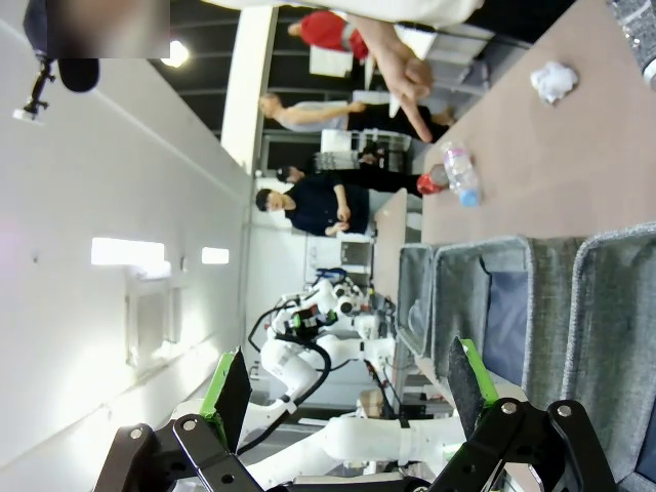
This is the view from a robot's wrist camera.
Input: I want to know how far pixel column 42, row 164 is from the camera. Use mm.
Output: Roughly 1521 mm.
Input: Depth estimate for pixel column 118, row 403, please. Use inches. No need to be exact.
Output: It's roughly 89 in from the lens.
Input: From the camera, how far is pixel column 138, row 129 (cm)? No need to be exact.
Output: Around 253 cm.
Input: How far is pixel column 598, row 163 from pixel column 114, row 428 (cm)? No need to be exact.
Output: Estimated: 290 cm.
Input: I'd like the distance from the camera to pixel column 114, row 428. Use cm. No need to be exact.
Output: Estimated at 217 cm.
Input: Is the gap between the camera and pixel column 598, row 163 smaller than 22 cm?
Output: no
